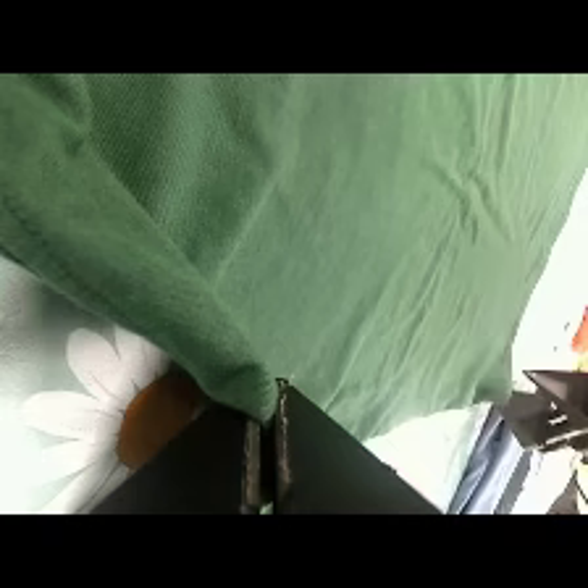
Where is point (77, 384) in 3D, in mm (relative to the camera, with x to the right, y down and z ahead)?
(-58, 24, 187)

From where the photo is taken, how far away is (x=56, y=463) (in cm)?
19.3

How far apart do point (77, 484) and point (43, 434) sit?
2.8 centimetres

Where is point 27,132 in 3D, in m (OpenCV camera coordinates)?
(-0.054, -0.038, 0.139)

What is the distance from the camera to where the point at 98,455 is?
0.206 metres

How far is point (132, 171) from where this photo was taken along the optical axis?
168 mm

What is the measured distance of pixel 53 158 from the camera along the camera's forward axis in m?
0.145

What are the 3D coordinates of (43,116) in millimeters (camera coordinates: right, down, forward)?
(-52, -42, 142)

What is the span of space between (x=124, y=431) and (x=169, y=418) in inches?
0.81

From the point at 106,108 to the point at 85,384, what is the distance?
0.267 feet

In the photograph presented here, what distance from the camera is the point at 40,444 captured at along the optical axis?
18.4 cm

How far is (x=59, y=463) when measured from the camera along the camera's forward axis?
0.634 ft

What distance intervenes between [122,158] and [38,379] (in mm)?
65

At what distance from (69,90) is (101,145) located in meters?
0.017

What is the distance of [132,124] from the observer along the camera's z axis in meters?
0.163

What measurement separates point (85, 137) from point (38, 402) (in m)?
0.076

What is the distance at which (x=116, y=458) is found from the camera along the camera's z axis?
214 millimetres

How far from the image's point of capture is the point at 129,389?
0.679ft
